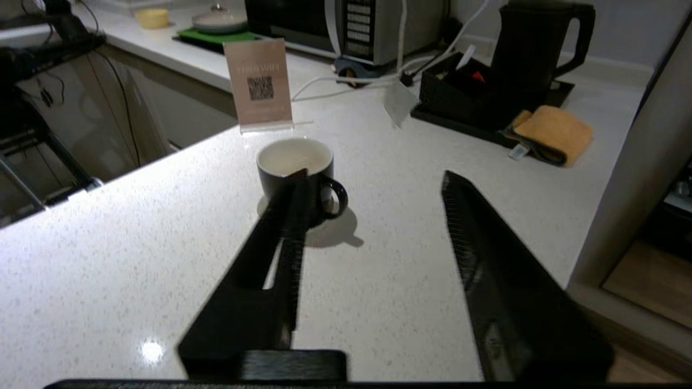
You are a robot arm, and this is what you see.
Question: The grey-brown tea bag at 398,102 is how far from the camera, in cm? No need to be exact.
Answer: Around 73 centimeters.

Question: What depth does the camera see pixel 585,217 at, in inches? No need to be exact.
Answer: Around 19 inches.

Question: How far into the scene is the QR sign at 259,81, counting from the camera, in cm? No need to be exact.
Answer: Around 61 centimeters.

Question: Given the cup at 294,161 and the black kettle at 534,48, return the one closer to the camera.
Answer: The cup.

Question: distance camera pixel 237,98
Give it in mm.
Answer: Around 624 millimeters.

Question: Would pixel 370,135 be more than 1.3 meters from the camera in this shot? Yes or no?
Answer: No.

